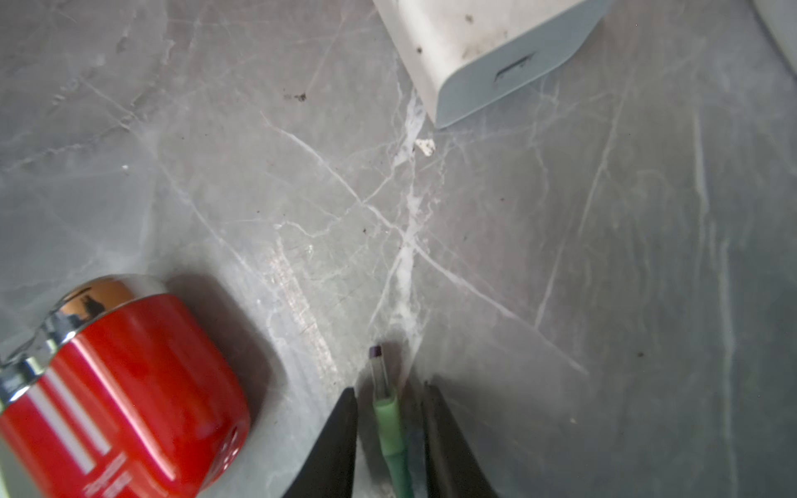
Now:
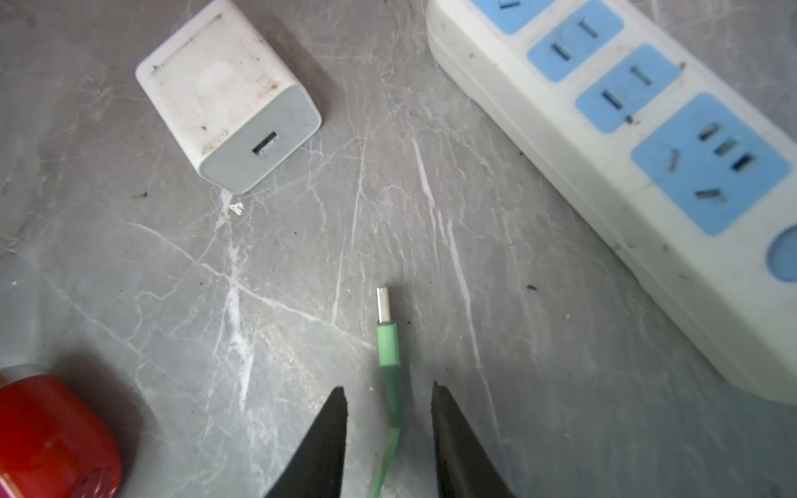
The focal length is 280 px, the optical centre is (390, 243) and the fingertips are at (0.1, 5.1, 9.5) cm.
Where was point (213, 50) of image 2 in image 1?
out of view
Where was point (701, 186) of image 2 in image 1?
out of view
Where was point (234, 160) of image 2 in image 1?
[475, 80]
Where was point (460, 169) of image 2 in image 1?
[757, 173]
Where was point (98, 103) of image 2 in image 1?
out of view
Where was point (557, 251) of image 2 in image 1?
out of view
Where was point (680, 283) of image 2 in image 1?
out of view
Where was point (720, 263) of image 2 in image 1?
out of view
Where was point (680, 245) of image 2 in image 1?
out of view
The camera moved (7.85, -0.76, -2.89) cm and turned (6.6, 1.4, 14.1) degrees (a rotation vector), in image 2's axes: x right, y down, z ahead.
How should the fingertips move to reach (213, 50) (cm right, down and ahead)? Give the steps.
Same point in image 1: out of view, so can't triangulate
Depth by eye: about 11.4 cm
Right of the camera: about -7.2 cm
Down from the camera: about -7.3 cm
From the fingertips = (right, down, depth) - fingertips = (-7.2, -7.3, 11.4) - (0.1, 5.1, 9.5) = (-7.3, -12.4, 1.9) cm
Would the fingertips close on that exact spot? no
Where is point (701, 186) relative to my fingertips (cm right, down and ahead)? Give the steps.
Same point in image 1: out of view, so can't triangulate
Depth by eye: about 8.7 cm
Right of the camera: about 9.7 cm
Down from the camera: about -1.6 cm
From the fingertips = (right, down, depth) - fingertips = (9.7, -1.6, 8.7) - (0.1, 5.1, 9.5) = (9.6, -6.7, -0.8) cm
Would the fingertips close on that exact spot? no
